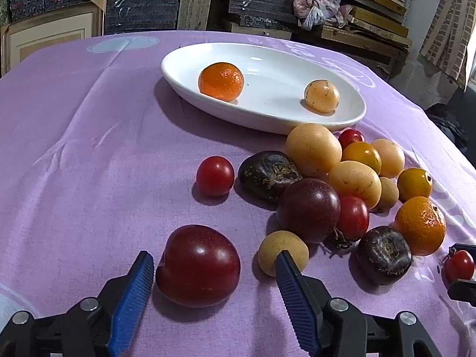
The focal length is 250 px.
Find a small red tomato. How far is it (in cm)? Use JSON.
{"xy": [215, 176], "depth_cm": 16.0}
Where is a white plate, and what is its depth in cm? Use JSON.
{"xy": [269, 102], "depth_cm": 27.4}
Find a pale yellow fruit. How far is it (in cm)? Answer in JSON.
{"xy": [314, 150], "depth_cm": 17.3}
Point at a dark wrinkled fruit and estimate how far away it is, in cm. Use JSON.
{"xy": [267, 174], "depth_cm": 16.6}
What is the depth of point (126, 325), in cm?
7.7
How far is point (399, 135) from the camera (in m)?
0.30
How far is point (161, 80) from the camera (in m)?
0.31
